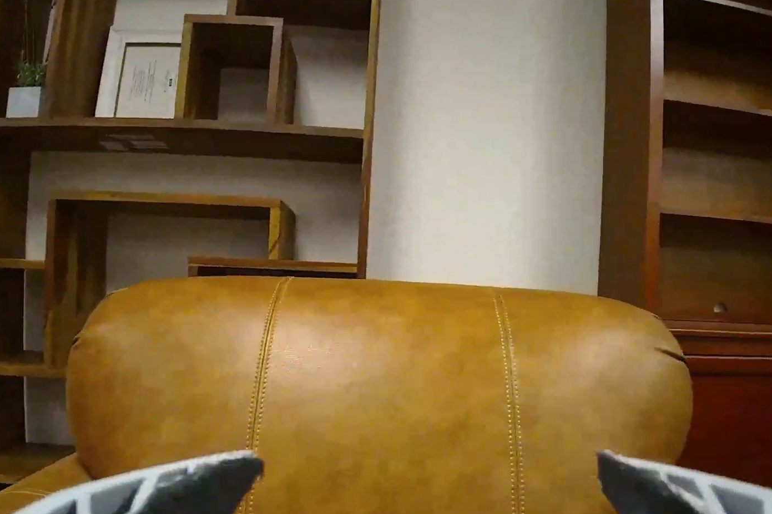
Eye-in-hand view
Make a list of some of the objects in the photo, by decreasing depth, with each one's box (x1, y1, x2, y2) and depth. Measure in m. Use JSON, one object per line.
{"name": "white framed certificate", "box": [95, 27, 181, 119], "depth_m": 1.539}
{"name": "wooden picture frame", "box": [95, 26, 182, 118], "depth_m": 1.511}

